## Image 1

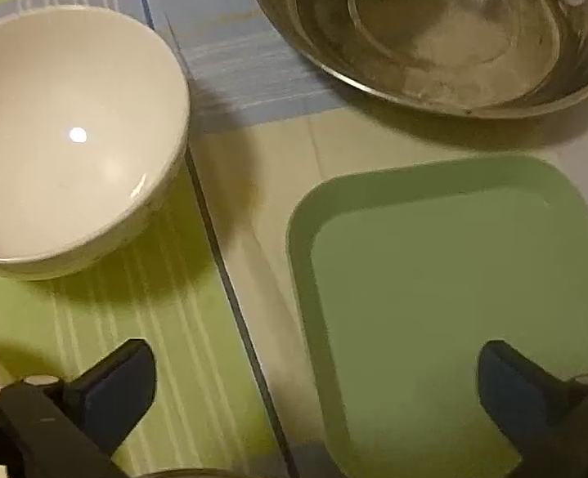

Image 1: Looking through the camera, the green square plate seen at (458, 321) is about 24.7 cm away.
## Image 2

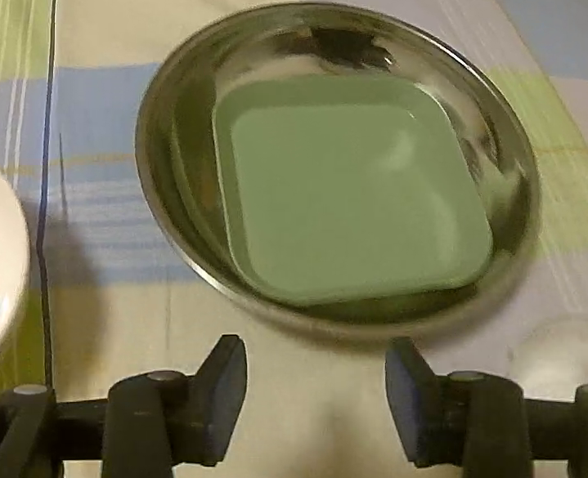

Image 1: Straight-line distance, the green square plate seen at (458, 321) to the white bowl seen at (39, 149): 19.7 cm.
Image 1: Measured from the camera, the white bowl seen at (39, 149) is 25.5 cm away.
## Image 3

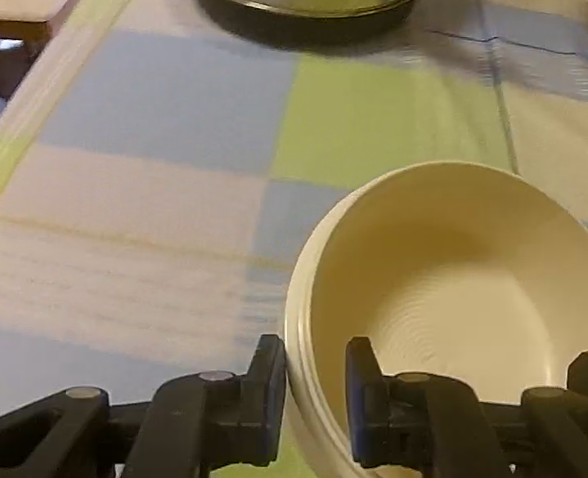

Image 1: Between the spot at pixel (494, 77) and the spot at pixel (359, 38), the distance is 7.6 cm.
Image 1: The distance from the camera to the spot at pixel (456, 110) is 26.2 cm.
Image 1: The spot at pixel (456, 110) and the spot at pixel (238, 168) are 10.2 cm apart.
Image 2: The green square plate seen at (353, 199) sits 33.6 cm from the camera.
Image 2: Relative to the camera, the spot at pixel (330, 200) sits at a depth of 33.3 cm.
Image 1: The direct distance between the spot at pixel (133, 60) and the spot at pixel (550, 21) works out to 23.6 cm.
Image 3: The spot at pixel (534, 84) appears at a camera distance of 49.8 cm.
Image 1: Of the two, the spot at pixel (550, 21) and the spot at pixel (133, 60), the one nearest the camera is the spot at pixel (133, 60).
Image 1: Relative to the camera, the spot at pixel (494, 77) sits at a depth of 30.7 cm.
